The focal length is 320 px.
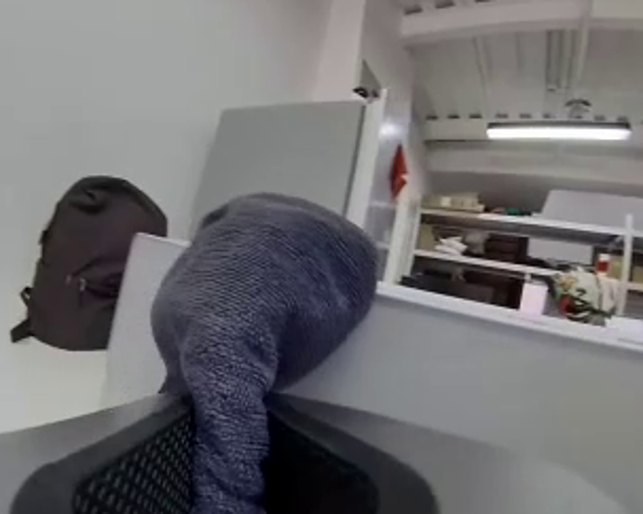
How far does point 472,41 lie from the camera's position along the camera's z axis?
2171mm

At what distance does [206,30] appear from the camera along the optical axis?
3.106ft

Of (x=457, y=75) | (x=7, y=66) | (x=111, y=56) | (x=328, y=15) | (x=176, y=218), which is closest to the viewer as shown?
(x=7, y=66)

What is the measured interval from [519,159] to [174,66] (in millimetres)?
3595

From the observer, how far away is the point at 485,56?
230.6 centimetres

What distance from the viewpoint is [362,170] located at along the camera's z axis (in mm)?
802

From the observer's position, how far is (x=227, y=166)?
954mm

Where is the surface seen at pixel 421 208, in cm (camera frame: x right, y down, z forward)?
(101.9, -47.3, 325.7)

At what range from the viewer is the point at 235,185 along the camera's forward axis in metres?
0.94

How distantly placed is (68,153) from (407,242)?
3.00 metres

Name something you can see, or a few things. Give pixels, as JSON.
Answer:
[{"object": "dark blue cloth", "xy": [261, 286]}]

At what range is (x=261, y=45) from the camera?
119.7 centimetres

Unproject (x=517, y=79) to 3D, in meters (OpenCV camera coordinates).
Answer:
(1.807, -1.482, 2.509)

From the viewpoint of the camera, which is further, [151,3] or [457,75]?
[457,75]

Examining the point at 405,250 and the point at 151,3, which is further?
the point at 405,250

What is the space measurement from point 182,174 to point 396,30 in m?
1.90

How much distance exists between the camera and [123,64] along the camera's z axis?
72.3 cm

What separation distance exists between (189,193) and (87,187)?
514 millimetres
